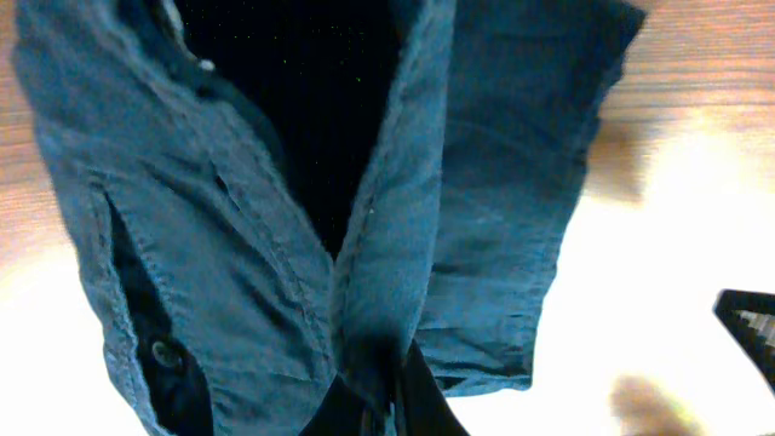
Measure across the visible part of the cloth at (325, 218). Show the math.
Actual size ≈ 31.9 cm
Edges: (63, 218), (569, 218)
Size in pixels = 569 − 63 = 506 px
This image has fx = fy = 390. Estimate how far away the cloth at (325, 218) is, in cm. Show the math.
Distance = focal length × actual size / size in pixels = 390 × 31.9 / 506 = 24.6 cm
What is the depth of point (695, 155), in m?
0.267
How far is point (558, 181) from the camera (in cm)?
25.7
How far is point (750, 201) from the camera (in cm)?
28.3
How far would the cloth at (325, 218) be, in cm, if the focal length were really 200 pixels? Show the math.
Distance = focal length × actual size / size in pixels = 200 × 31.9 / 506 = 12.6 cm
